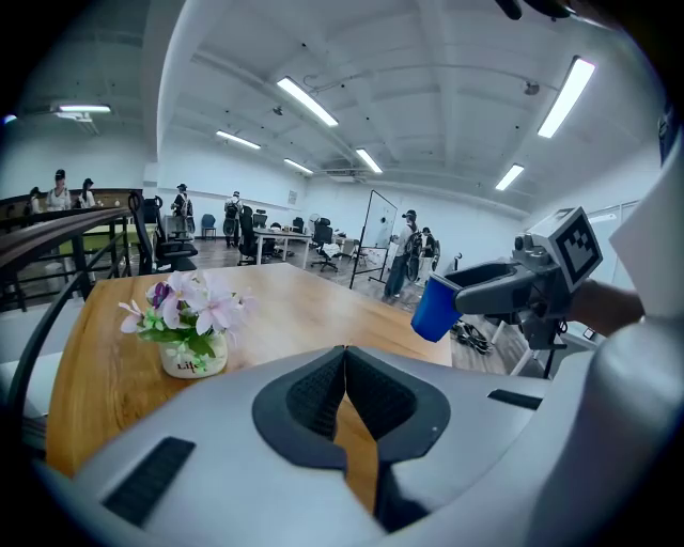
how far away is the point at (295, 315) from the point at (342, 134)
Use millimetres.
approximately 4929 millimetres

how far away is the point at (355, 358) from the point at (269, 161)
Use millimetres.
approximately 6927 millimetres

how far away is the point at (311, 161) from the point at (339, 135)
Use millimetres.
approximately 2083 millimetres

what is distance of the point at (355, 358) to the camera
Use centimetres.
approximately 9.3 centimetres

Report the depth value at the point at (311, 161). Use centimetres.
approximately 534.3 centimetres

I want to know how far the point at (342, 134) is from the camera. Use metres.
approximately 3.584 metres

